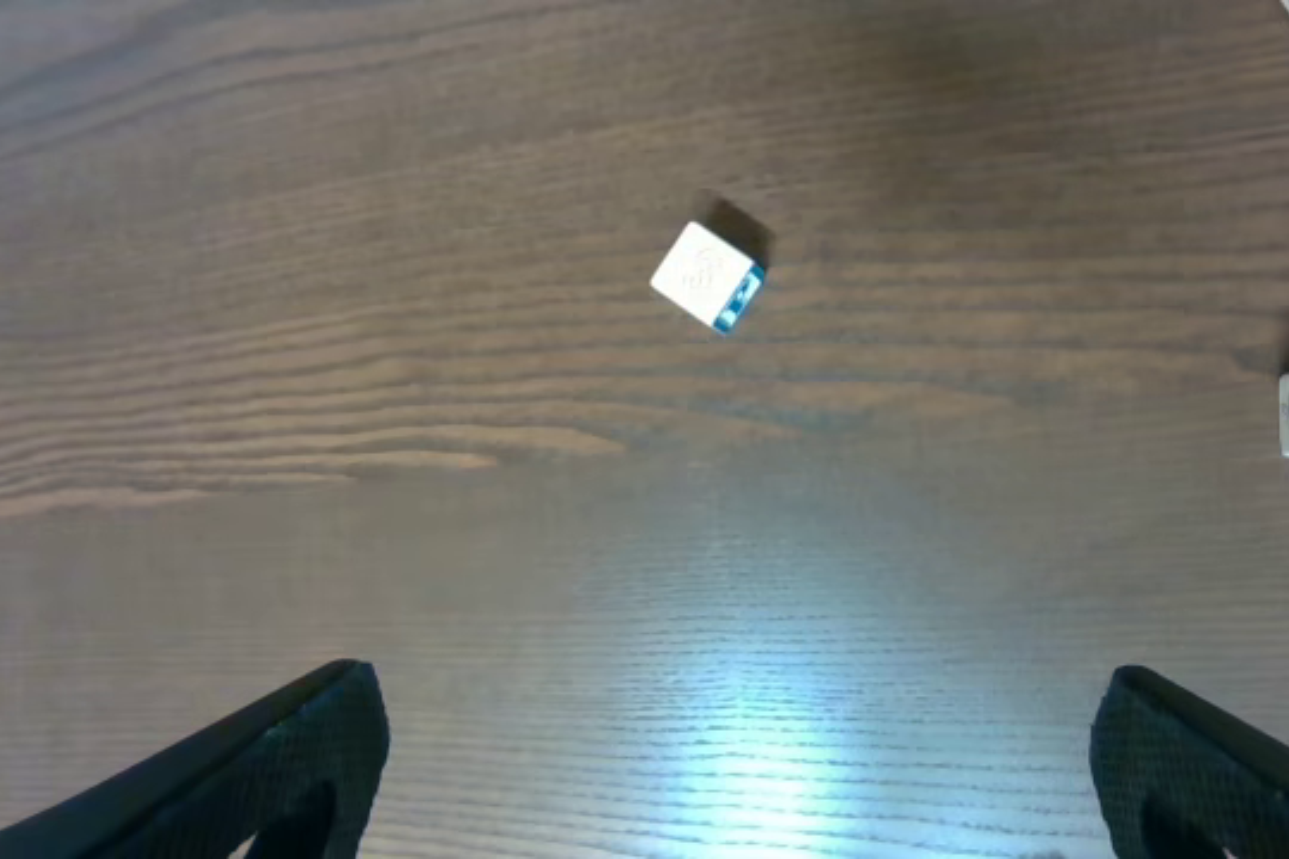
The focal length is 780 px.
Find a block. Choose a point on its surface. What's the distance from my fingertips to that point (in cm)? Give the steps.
Where the fingertips would meet: pixel (723, 705), depth ≈ 9.5 cm
Block: pixel (707, 277), depth ≈ 29.7 cm
Forward = object depth − fingertip depth = 29.7 − 9.5 = 20.2 cm
Right of the fingertips ≈ -0.8 cm
Down from the fingertips ≈ -9.2 cm
Straight-line distance = √(forward² + right² + down²) = √(20.2² + (-0.8)² + (-9.2)²) = 22.2 cm
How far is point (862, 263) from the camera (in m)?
0.314
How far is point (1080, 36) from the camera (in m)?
0.297
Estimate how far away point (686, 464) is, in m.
0.330
